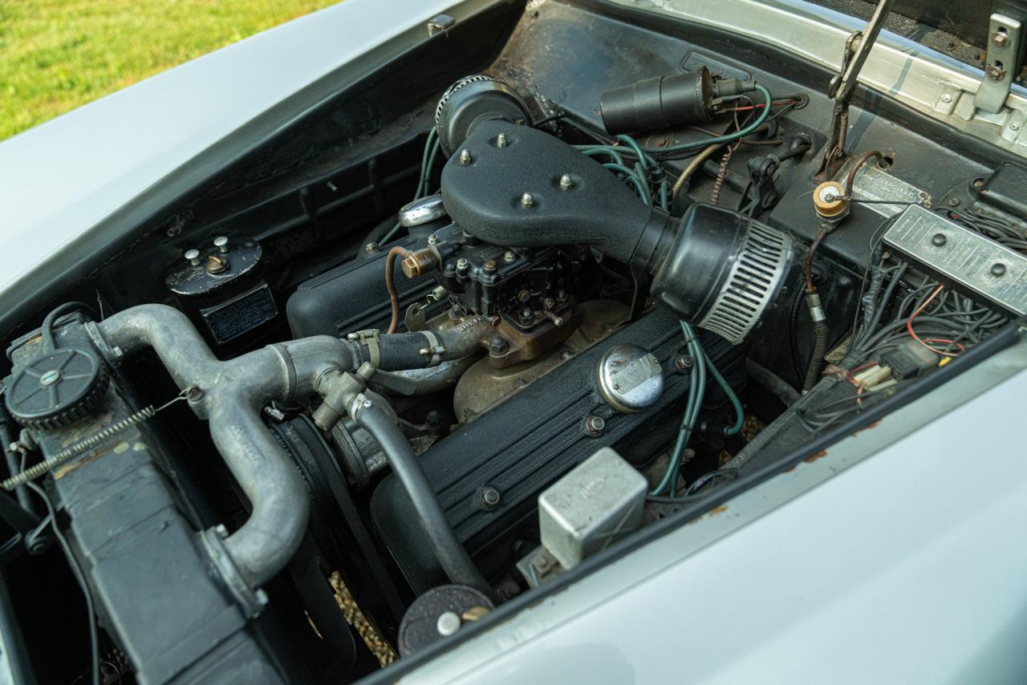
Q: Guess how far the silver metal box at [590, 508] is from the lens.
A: 73.5 cm.
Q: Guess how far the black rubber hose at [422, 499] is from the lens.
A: 81.4 cm.
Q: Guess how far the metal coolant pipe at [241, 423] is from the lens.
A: 83.6 cm.
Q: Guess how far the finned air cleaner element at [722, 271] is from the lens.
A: 90.0 cm.
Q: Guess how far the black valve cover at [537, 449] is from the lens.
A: 96.7 cm.
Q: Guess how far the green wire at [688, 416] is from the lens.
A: 100.3 cm.
